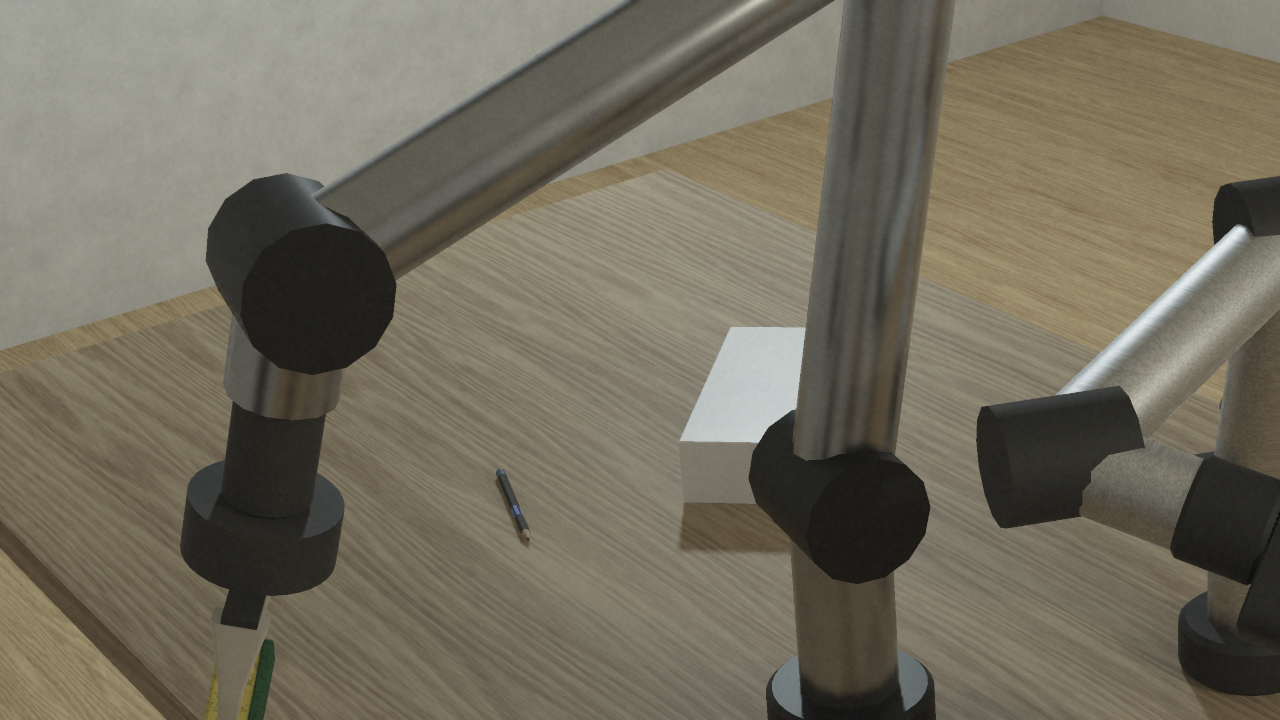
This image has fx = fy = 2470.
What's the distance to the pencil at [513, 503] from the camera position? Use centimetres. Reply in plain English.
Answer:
The pencil at [513, 503] lies at roughly 186cm from the camera.
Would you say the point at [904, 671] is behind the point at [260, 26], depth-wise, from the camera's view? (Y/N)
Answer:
N.
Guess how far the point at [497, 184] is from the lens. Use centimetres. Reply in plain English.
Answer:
The z-distance from the camera to the point at [497, 184] is 127cm.
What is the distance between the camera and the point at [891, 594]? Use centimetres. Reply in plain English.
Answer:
The distance between the camera and the point at [891, 594] comes out to 150cm.
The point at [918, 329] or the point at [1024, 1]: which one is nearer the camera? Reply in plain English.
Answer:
When the point at [918, 329] and the point at [1024, 1] are compared by distance to the camera, the closer is the point at [918, 329].
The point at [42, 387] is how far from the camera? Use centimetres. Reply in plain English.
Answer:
Seen from the camera, the point at [42, 387] lies at a depth of 216cm.
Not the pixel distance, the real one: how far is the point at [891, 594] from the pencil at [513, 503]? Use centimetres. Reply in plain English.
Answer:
The actual distance between the point at [891, 594] and the pencil at [513, 503] is close to 44cm.
